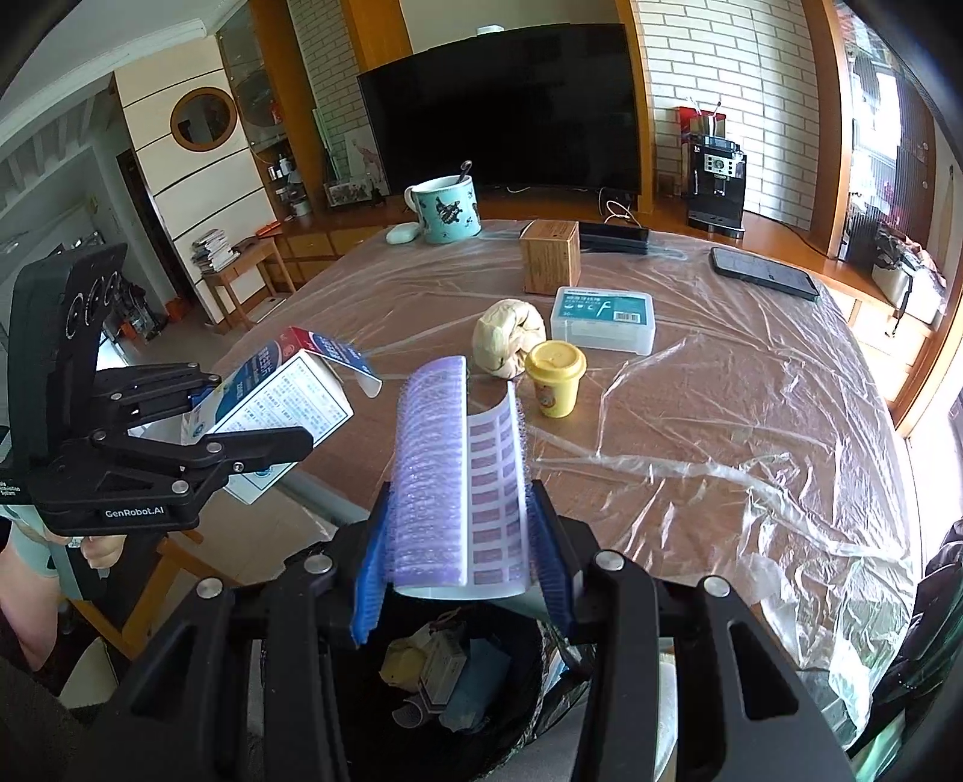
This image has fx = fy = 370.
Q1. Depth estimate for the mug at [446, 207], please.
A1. ~43.2 centimeters

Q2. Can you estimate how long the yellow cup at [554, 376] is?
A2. ~4.6 centimeters

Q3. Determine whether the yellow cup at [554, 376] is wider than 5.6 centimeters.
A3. no

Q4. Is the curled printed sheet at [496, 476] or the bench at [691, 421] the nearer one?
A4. the curled printed sheet

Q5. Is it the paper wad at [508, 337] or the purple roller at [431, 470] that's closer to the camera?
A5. the purple roller

